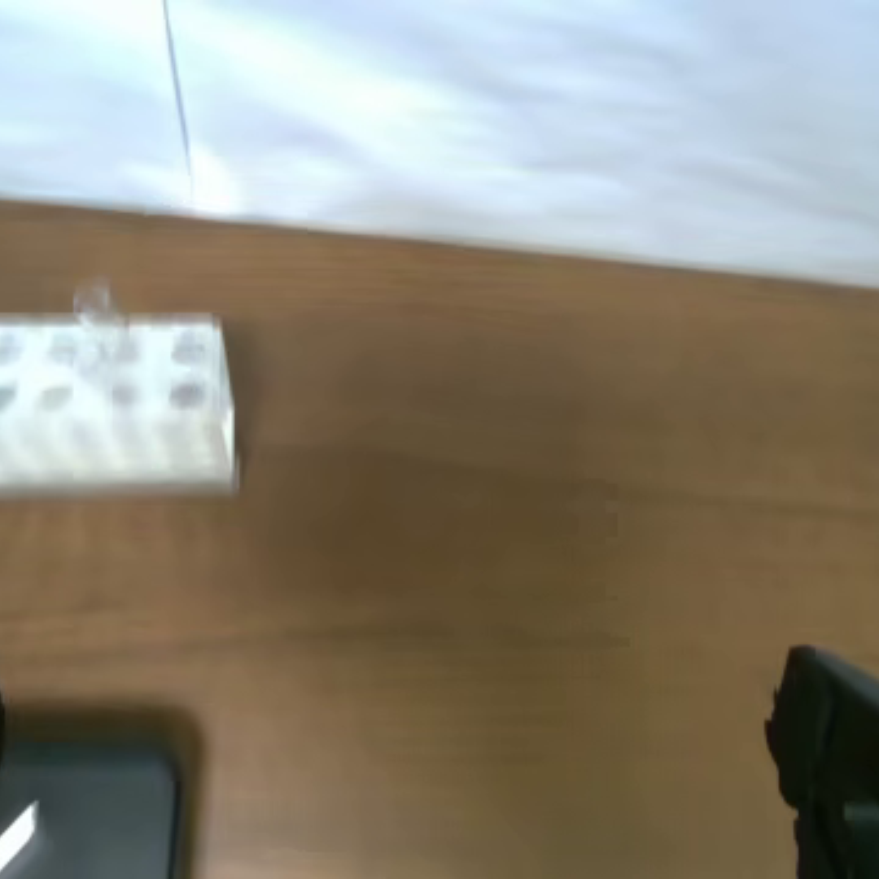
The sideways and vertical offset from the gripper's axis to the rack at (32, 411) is 17 centimeters to the left and 9 centimeters down.
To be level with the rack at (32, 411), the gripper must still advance 26 centimeters.
